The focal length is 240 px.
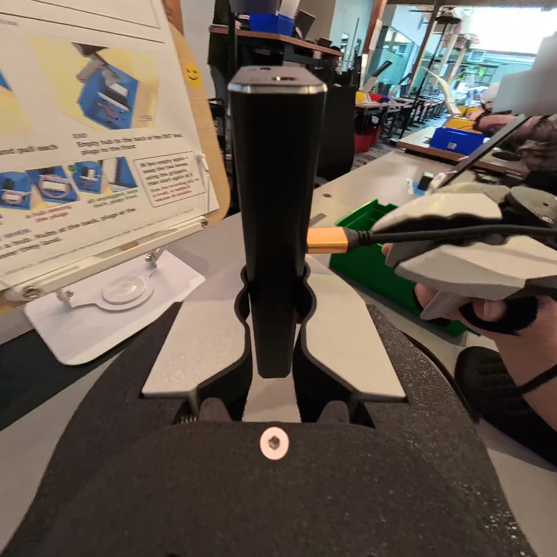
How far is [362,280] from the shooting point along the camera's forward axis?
0.48 m

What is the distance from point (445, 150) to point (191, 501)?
2.06 m

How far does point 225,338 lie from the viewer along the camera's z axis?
0.257 feet

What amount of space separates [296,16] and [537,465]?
116.03 inches

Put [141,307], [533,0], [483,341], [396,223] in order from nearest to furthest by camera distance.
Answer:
[396,223] → [141,307] → [483,341] → [533,0]

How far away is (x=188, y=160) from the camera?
31.1 cm

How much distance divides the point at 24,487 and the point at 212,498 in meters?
0.32

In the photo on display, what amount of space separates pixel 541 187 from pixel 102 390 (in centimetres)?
232.8

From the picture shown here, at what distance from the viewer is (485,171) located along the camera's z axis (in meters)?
1.45

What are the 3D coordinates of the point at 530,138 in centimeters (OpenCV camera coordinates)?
(171.8, -96.0, 162.0)

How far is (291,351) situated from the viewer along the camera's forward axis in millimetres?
133

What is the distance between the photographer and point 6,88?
184 millimetres

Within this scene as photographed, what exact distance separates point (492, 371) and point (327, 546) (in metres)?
0.45

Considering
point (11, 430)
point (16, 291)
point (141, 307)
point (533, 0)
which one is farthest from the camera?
point (533, 0)

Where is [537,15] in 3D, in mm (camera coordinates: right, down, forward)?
(4387, -4467, 4009)

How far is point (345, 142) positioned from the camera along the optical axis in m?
1.46

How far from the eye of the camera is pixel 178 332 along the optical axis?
0.261 ft

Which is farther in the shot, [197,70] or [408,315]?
[408,315]

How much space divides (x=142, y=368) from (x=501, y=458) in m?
0.42

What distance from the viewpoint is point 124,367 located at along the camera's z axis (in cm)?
6.8

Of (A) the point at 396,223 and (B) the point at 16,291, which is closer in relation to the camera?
(A) the point at 396,223

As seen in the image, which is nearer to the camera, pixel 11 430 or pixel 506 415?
pixel 11 430

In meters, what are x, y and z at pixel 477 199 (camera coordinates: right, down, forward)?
(0.127, -0.051, 0.153)
